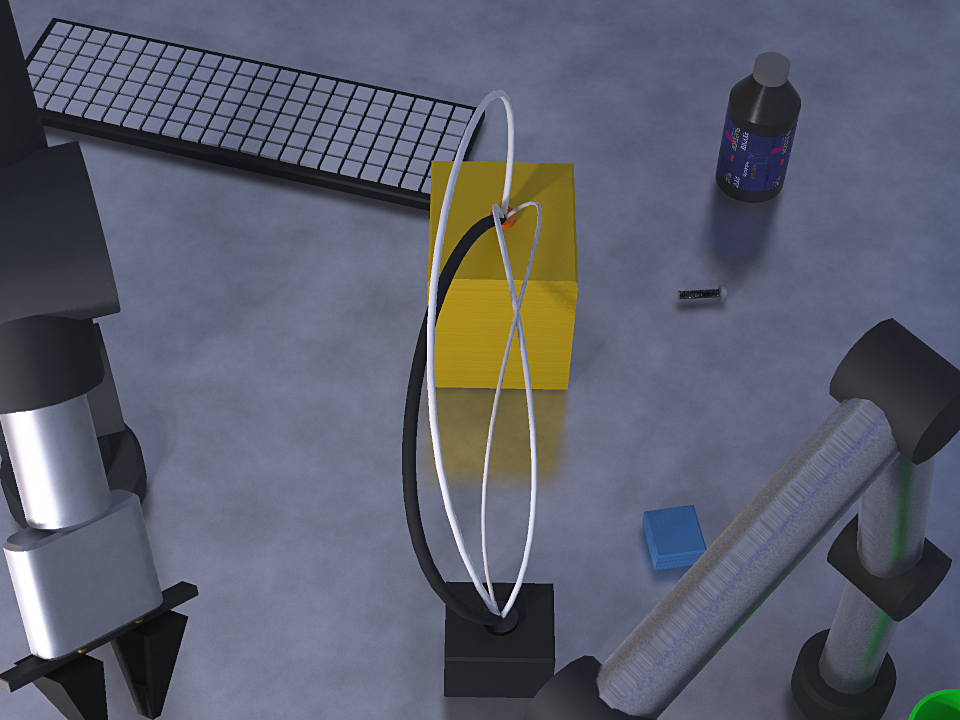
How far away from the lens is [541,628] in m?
1.261

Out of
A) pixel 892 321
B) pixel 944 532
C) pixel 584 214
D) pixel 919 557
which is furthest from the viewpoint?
pixel 584 214

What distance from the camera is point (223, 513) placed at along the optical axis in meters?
1.384

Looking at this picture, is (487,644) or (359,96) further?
(359,96)

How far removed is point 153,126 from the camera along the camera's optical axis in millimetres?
1622

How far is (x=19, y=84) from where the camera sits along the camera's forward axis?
2.709 feet

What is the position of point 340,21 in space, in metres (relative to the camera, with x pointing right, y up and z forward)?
(-0.137, 0.332, 1.742)

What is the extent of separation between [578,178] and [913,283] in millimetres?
312

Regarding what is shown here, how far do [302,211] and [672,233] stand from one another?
0.330 metres

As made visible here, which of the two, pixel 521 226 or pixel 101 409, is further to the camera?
pixel 521 226

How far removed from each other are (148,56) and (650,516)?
679mm

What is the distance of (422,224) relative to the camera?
1.577m

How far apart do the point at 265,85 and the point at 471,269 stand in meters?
0.398

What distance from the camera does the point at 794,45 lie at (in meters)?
1.735

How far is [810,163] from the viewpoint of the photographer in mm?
1635

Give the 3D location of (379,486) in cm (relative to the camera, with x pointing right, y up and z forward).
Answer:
(-7.9, -10.0, 140.3)

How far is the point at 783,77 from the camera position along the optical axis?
1509 mm
